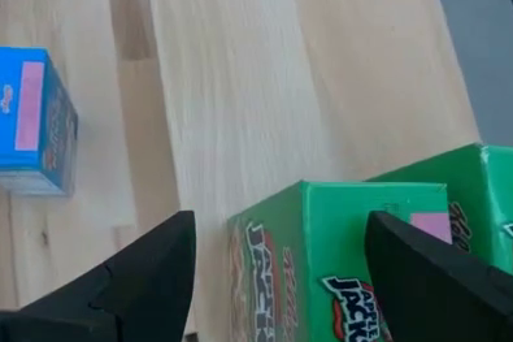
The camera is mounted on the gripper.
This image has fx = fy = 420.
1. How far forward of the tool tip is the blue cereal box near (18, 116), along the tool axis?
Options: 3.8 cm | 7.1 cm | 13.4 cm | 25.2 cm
13.4 cm
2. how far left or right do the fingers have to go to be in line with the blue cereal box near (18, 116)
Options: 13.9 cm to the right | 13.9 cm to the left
13.9 cm to the left
